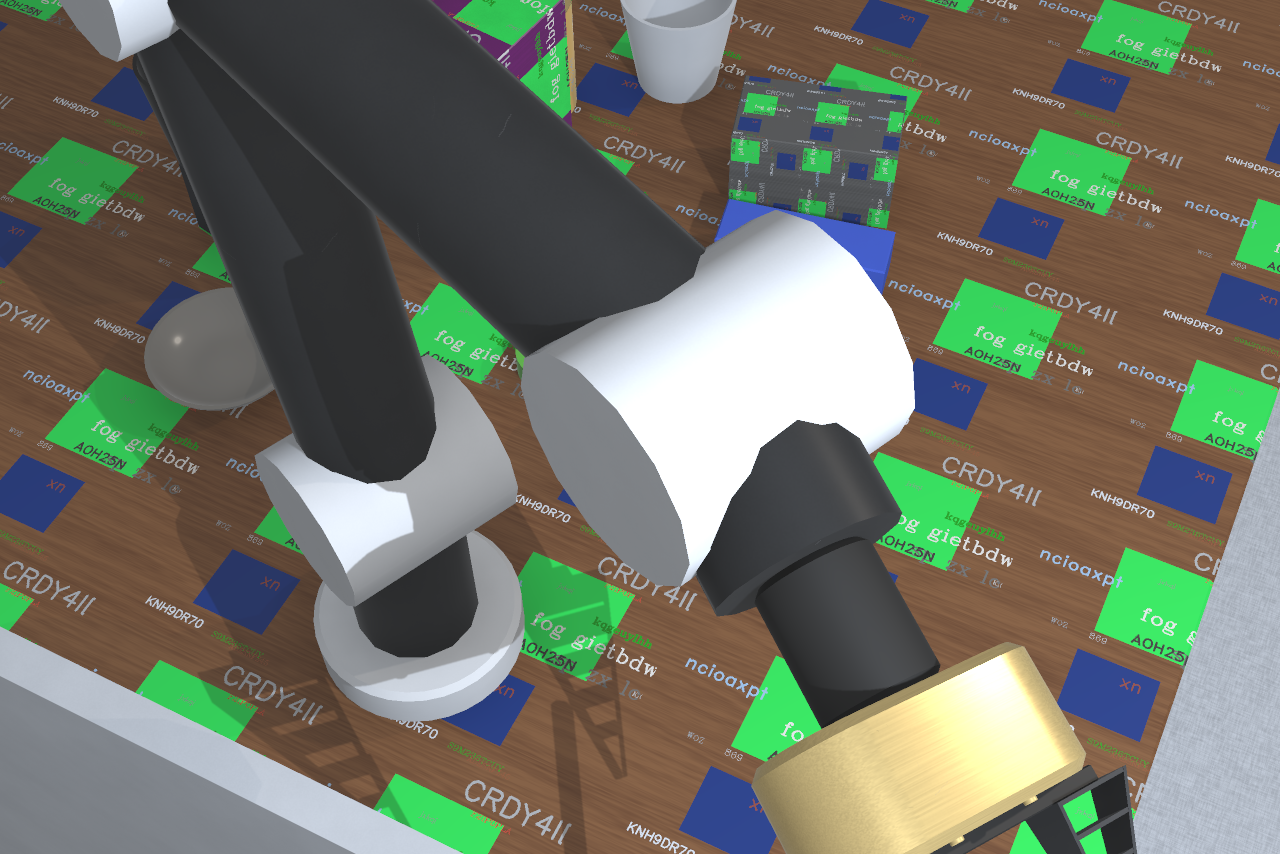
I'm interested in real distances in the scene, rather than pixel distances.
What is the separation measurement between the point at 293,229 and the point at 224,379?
439mm

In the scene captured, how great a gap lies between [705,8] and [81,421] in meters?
0.574

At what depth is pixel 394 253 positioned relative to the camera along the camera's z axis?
122.1 cm

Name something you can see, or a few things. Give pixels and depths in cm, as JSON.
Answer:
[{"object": "box", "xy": [816, 149], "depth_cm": 117.9}]

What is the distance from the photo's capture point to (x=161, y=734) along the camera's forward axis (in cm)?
72.2

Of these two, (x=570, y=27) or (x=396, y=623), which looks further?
(x=570, y=27)

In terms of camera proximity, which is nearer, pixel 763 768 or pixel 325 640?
pixel 763 768

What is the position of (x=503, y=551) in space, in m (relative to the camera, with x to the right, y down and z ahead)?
(-0.089, 0.081, 1.069)

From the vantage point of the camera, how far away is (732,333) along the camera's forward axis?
55.4 centimetres

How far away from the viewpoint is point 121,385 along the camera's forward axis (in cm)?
115.1

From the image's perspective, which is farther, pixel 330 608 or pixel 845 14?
pixel 845 14

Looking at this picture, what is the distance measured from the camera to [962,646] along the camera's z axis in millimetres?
1026

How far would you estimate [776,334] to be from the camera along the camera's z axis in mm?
558

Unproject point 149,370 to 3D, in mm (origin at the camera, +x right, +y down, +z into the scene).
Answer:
(-335, -39, 1127)

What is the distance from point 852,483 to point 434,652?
19.10 inches

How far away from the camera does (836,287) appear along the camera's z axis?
56.8 centimetres

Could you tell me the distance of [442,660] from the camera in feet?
3.230

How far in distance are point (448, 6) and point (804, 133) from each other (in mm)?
274
